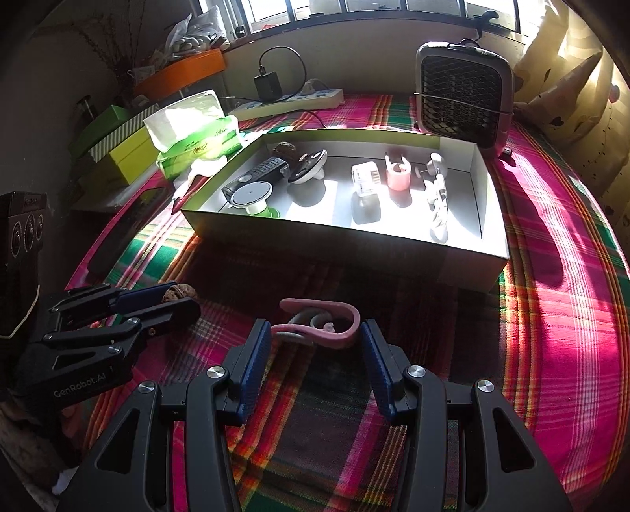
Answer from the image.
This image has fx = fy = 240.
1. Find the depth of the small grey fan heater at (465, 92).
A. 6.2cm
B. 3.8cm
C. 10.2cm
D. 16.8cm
D. 16.8cm
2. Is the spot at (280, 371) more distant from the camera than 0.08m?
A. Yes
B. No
A. Yes
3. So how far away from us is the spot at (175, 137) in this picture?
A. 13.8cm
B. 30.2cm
B. 30.2cm
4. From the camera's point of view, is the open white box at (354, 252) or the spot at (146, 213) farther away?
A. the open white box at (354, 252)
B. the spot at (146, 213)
B. the spot at (146, 213)
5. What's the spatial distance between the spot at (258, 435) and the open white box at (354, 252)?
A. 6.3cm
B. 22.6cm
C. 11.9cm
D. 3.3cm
C. 11.9cm
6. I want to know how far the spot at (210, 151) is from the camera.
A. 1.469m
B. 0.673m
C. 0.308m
C. 0.308m
